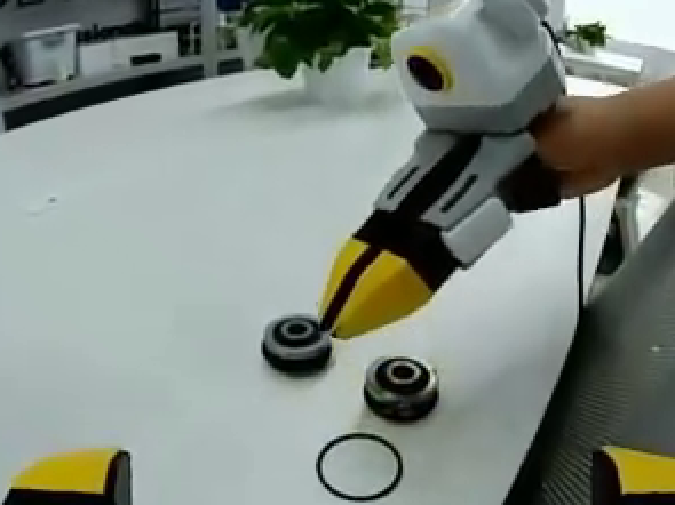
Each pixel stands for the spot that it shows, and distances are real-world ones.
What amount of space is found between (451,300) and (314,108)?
702mm

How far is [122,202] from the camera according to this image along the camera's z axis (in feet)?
1.803

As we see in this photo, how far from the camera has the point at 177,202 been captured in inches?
21.39

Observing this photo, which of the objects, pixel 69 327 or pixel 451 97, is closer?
pixel 451 97

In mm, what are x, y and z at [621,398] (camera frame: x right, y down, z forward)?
(155, 83, 227)

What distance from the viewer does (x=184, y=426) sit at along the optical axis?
25.6cm

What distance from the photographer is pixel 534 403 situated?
0.264 m

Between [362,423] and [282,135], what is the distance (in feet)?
1.980

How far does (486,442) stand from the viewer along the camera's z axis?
24.3 centimetres

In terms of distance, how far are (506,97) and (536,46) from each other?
0.108 ft

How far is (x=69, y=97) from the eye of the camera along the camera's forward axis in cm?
219.9

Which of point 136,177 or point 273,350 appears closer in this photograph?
point 273,350

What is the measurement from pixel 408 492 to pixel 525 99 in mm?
199

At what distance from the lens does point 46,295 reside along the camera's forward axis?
1.211ft

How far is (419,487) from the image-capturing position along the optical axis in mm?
219

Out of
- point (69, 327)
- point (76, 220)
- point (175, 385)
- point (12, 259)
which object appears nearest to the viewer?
point (175, 385)

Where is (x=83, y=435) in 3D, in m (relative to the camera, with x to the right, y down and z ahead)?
(-0.151, 0.107, 0.243)

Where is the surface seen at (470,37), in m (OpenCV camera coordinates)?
(0.059, -0.099, 0.201)

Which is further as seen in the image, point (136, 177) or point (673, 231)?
point (136, 177)

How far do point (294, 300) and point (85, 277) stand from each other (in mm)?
197

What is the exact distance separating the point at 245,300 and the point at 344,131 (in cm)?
50.4

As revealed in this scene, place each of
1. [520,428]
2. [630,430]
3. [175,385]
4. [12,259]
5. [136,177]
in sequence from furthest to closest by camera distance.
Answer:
[136,177] > [12,259] > [175,385] > [520,428] > [630,430]

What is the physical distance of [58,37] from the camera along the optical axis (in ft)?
6.207
